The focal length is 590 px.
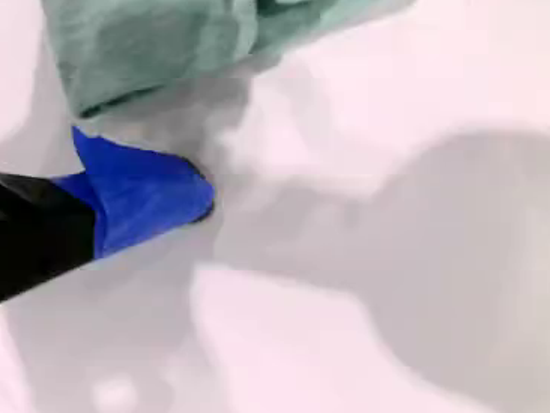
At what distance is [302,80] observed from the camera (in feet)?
0.300

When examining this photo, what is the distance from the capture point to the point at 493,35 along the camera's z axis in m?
0.082

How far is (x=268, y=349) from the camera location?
0.102m

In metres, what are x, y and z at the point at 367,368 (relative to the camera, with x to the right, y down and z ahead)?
(0.015, 0.026, 0.096)

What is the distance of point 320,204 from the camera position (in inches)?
3.68

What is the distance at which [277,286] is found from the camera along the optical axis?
9.9 cm

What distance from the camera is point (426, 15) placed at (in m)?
0.084

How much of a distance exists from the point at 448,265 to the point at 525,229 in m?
0.012

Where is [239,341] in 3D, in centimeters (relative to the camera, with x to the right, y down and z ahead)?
(-0.6, 2.4, 10.4)

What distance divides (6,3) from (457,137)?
0.084m

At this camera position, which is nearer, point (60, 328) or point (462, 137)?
point (462, 137)

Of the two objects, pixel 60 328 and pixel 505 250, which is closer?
pixel 505 250

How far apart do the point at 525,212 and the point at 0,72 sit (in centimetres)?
9.5

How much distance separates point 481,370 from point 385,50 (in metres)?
0.049

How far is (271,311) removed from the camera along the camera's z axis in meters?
0.100

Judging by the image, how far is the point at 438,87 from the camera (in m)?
0.085

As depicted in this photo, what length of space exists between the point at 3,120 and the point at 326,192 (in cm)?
6.5

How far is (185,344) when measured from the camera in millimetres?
108

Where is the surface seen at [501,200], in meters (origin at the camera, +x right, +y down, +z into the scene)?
(0.031, -0.001, 0.085)
